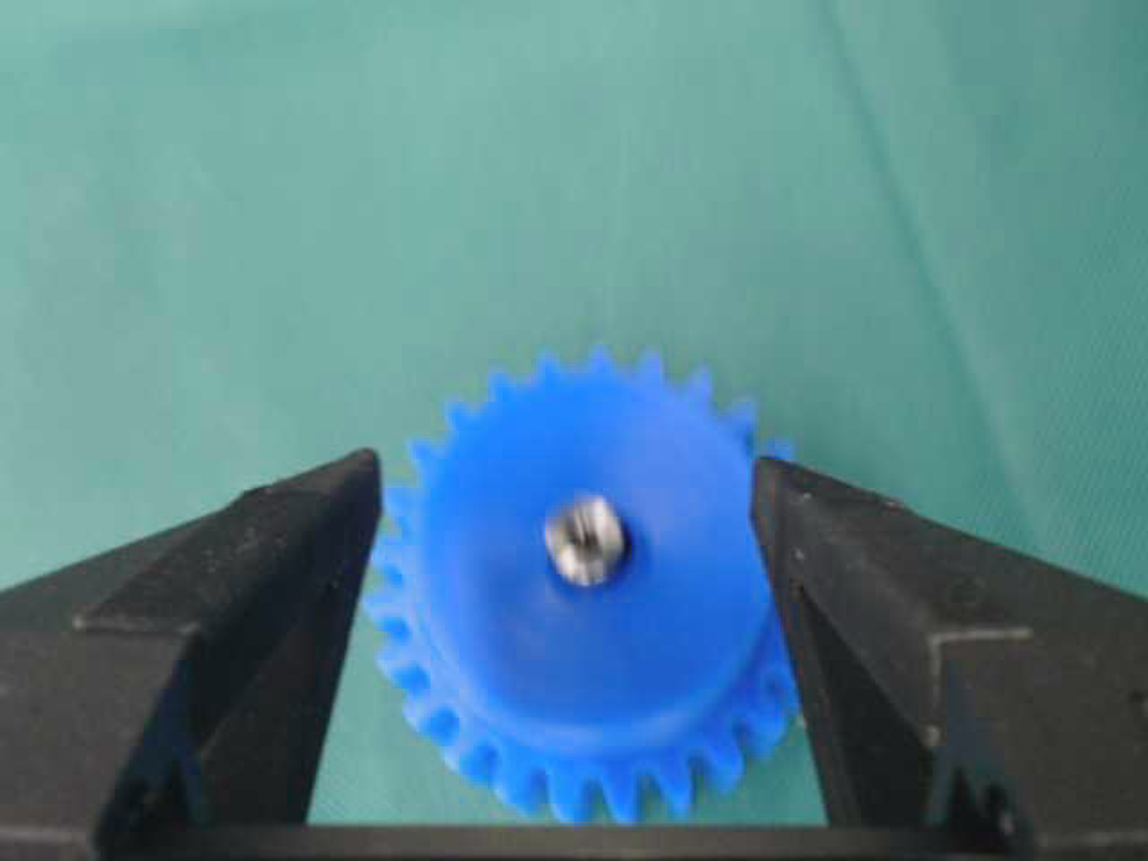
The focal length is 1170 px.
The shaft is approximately 0.012 metres in width.
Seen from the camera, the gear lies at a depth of 0.179 metres.
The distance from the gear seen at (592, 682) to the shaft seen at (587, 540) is 0.022 metres.
